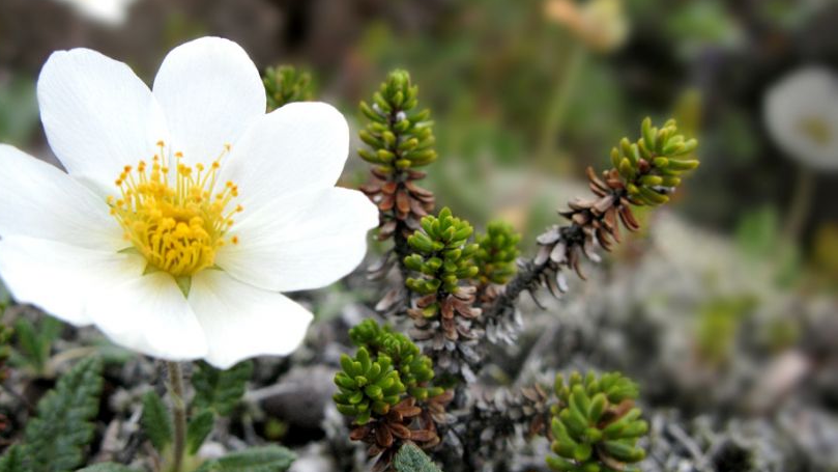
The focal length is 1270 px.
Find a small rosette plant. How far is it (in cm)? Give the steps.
Pixel: (388, 392)
Edges: (367, 320), (389, 469)
Size in pixels = sqrt((389 - 367)**2 + (469 - 320)**2) = 151 px
True size ~ 1.1 cm
Depth = focal length * true size / size in pixels = 1270 * 1.1 / 151 = 9.3 cm
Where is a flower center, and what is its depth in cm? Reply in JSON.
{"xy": [175, 213], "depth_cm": 9.8}
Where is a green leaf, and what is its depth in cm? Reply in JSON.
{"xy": [63, 427], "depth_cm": 10.3}
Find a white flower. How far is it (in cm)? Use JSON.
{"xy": [176, 205], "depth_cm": 9.9}
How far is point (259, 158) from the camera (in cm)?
9.9
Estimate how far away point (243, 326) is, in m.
0.091
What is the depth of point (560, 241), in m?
0.096
